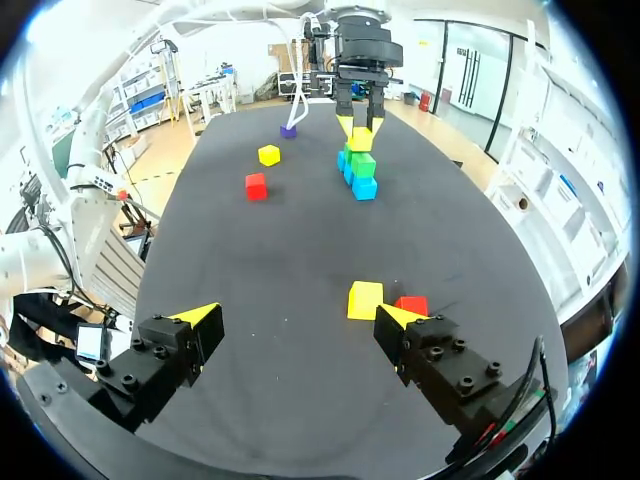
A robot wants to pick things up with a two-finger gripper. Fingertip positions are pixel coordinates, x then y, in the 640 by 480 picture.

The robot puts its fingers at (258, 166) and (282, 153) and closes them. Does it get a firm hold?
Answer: Yes

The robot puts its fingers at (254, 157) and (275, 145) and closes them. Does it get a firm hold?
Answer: No

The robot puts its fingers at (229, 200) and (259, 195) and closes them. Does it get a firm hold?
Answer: No

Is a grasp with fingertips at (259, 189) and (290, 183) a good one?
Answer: No

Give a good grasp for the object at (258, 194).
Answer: [[242, 193], [271, 188]]

